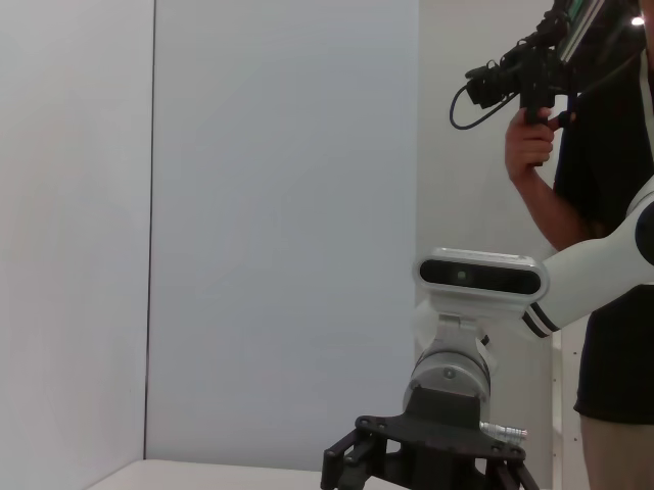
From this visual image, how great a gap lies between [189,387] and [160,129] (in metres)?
0.373

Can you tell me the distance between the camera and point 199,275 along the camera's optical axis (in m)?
0.891

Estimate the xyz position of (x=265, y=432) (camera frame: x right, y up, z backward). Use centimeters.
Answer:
(-7.6, -25.7, -86.9)

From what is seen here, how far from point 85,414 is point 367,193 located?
0.460m

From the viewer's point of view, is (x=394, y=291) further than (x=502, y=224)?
No

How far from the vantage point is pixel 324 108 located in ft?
2.899

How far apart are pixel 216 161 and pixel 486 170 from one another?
76.2 cm

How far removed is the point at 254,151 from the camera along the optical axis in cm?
89.2

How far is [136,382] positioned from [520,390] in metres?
1.003

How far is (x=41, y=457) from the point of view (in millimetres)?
676

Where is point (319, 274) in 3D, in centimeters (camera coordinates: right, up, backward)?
(-0.1, -3.7, -87.3)

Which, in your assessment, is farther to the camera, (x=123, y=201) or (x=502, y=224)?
(x=502, y=224)

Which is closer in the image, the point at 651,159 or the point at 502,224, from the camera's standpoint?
the point at 651,159

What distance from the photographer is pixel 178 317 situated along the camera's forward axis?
890 millimetres

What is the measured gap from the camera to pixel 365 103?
0.878 meters

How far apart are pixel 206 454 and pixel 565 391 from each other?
0.980 metres

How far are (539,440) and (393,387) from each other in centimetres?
81.6

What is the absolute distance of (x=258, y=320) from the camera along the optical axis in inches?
34.62

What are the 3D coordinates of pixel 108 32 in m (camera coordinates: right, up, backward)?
(-0.270, 0.276, -0.804)

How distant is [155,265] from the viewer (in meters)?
0.895

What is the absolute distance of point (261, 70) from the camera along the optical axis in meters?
0.896
